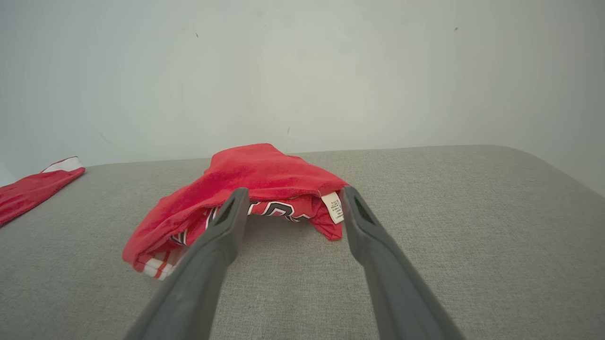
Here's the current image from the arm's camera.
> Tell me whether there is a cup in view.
No, there isn't.
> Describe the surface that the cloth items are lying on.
They are lying on a flat, gray, finely textured surface.
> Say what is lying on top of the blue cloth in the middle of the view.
The cloth in the middle is red rather than blue, and nothing appears to be lying on top of it.
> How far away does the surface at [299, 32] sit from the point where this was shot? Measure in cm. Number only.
52
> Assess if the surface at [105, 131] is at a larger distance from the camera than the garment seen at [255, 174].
yes
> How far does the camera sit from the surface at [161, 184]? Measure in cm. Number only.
40
